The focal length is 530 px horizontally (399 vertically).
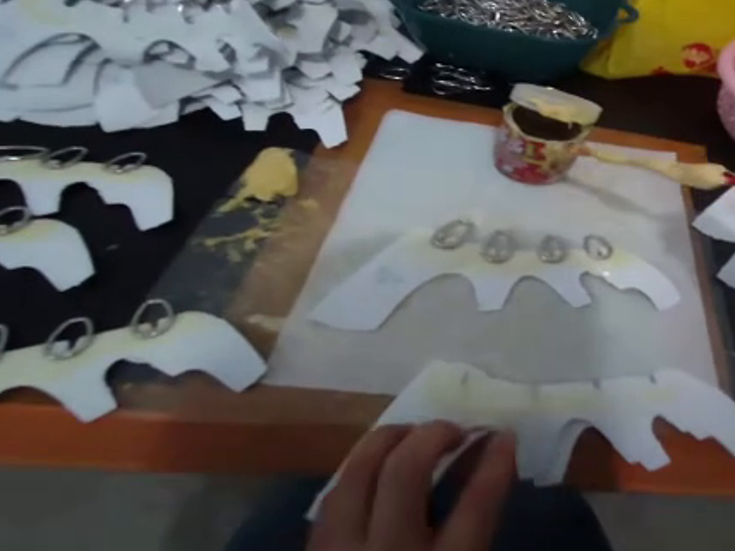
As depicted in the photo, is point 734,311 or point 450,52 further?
point 450,52

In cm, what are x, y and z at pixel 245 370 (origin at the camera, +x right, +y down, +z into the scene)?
(-5.7, 6.1, 34.7)

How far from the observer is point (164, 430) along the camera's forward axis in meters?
0.336

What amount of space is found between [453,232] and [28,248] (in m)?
0.241

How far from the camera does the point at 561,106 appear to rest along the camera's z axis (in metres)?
0.315

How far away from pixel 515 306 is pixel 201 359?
0.173 meters

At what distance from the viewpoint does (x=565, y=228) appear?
0.381 m

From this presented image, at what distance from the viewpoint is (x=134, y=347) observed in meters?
0.361

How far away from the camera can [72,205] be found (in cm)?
41.3

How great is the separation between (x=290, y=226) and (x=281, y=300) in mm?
67

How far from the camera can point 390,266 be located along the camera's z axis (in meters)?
0.371

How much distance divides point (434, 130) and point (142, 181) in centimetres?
20.3

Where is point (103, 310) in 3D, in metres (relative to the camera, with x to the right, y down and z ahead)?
(-0.136, 0.018, 0.376)

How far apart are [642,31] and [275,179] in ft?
1.253

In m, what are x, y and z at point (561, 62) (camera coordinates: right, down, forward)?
(0.166, -0.253, 0.432)

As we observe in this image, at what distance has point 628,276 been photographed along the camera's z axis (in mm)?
357

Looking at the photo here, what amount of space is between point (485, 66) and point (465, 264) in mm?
258

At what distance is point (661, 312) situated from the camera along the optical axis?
34.5 cm

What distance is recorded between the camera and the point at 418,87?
0.468m
